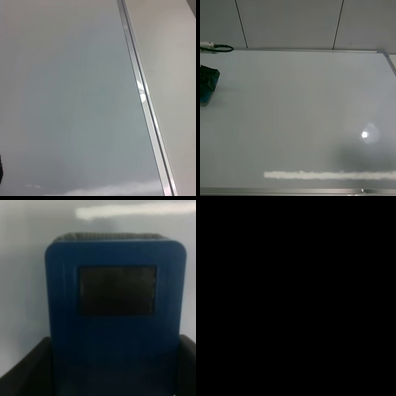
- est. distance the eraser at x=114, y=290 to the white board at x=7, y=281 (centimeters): 6
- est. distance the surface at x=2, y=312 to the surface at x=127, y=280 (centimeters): 7
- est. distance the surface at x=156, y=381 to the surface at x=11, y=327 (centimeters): 8
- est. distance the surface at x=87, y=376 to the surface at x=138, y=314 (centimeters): 3
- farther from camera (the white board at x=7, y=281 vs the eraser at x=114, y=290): white board
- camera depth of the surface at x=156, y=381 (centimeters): 10
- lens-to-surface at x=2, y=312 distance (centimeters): 13
